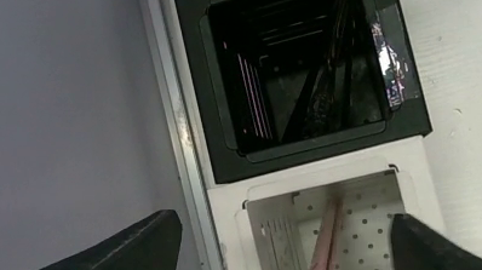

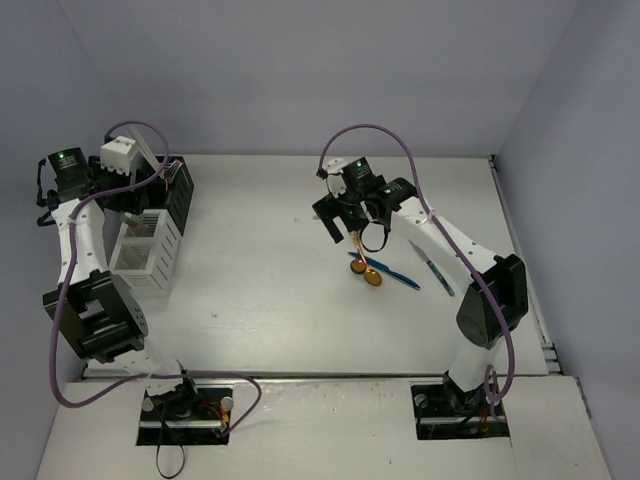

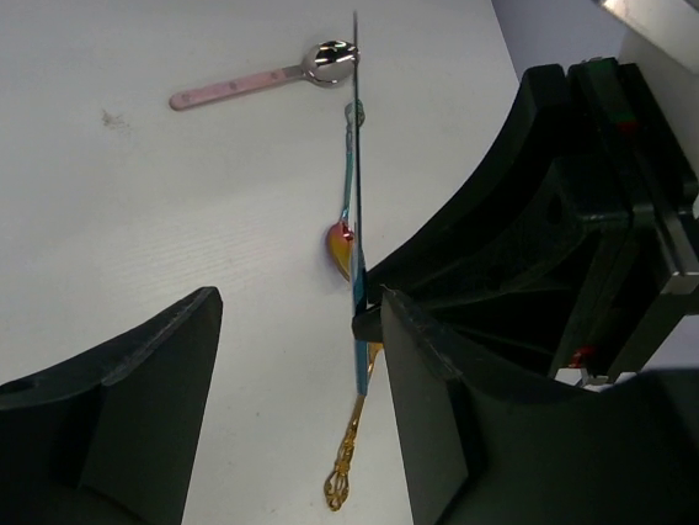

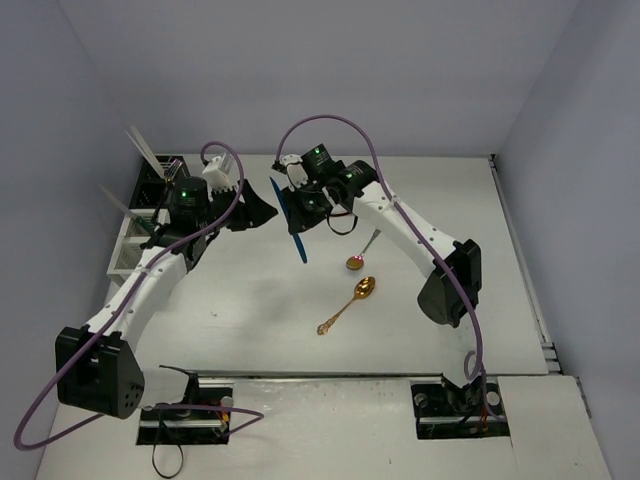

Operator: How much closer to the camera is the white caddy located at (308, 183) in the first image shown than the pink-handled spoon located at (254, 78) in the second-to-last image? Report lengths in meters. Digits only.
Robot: 0.203
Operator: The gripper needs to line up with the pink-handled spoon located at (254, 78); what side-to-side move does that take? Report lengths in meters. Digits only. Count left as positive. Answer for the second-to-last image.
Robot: 0.055
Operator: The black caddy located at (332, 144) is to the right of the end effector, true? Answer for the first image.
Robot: Yes.
